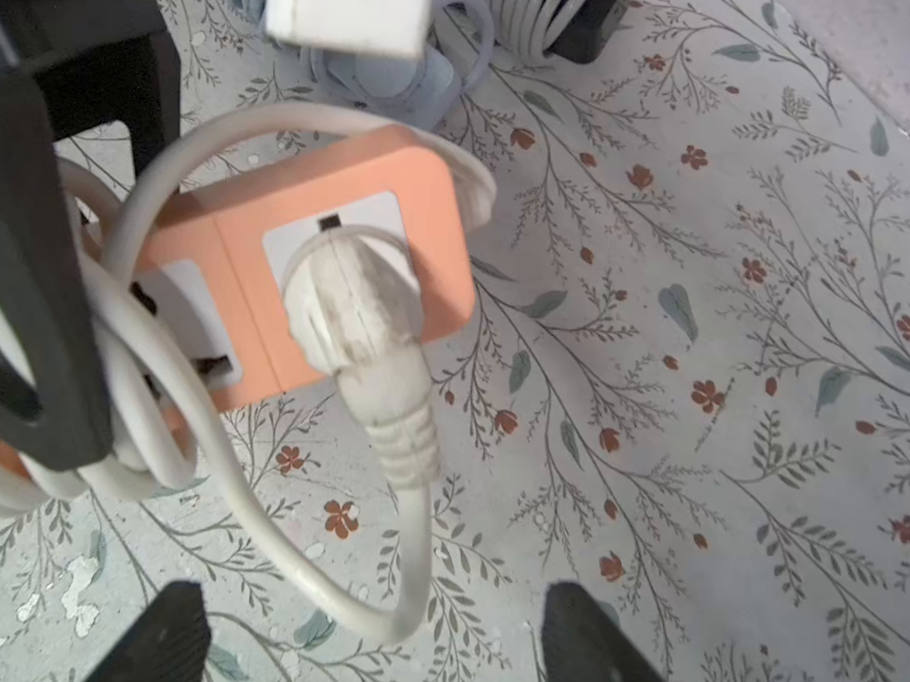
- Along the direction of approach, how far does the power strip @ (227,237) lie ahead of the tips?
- 2.3 in
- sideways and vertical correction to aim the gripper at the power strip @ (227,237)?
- left 1.4 in, then up 1.6 in
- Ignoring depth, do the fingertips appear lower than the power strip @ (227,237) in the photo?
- yes
